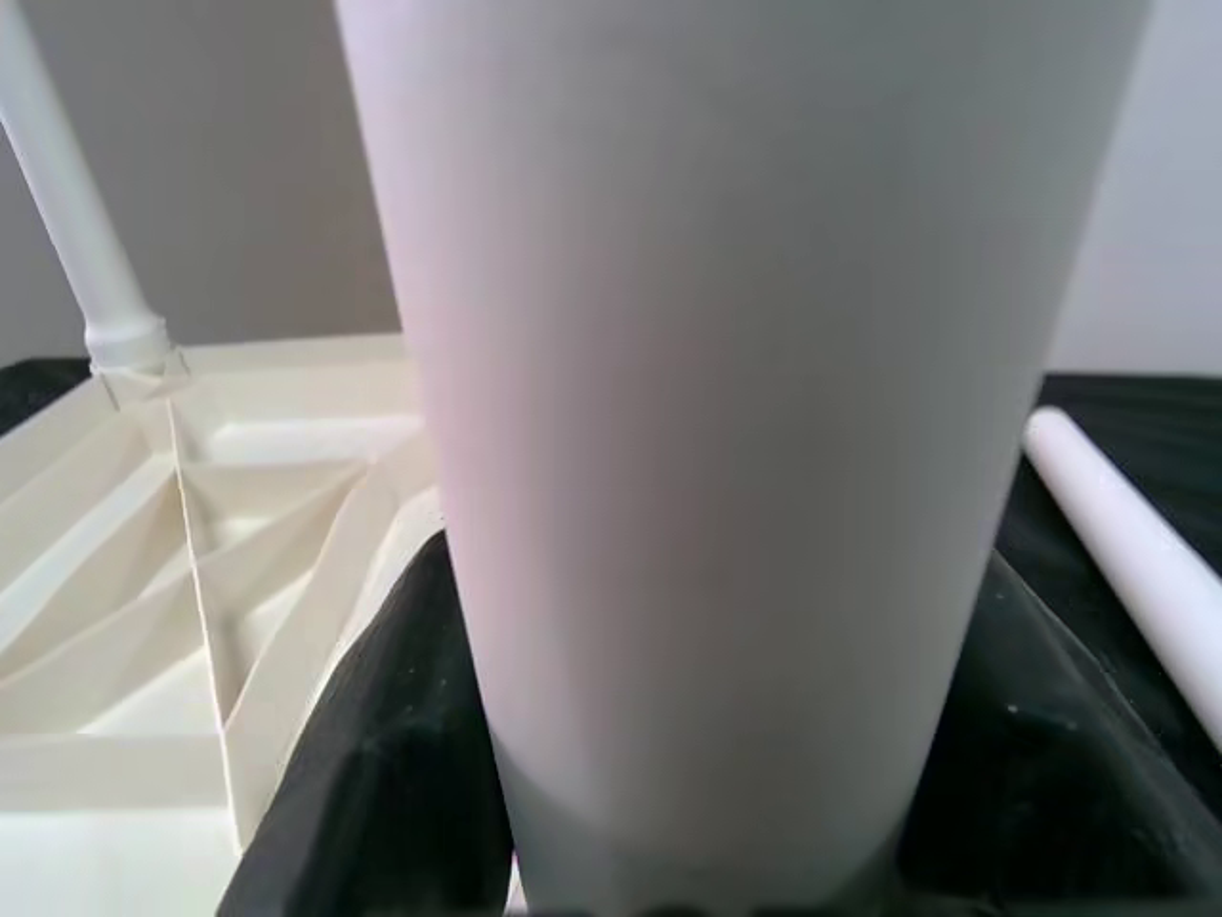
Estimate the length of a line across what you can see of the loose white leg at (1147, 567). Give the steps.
Physical span ≈ 2.8 cm
Edges: (1114, 589), (1184, 543)
Apparent span = √((1184 − 1114)² + (589 − 543)²) = 84 px
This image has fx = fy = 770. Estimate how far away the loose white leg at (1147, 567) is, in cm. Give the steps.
Distance from the camera = focal length × physical span / apparent span = 770 × 2.8 / 84 = 25.7 cm
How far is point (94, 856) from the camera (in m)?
0.184
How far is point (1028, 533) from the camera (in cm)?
29.6
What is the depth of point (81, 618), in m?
0.263
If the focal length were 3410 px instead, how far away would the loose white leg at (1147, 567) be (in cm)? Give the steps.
Distance from the camera = focal length × physical span / apparent span = 3410 × 2.8 / 84 = 113.7 cm
